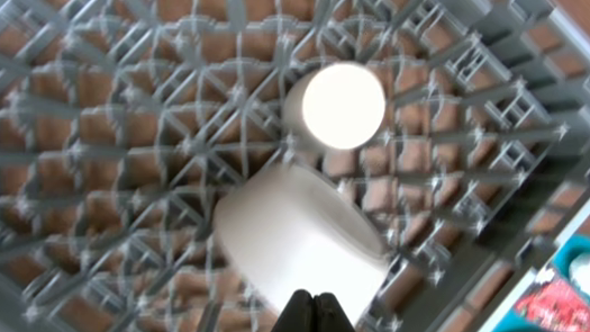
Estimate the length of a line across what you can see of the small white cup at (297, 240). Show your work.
Actual span ~ 10.0 cm
Edge pixels: (246, 183), (362, 312)
Span in the image = sqrt((362 - 246)**2 + (312 - 183)**2) = 173 px
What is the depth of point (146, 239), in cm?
33.9
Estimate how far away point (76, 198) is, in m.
0.318
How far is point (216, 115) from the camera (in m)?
0.340
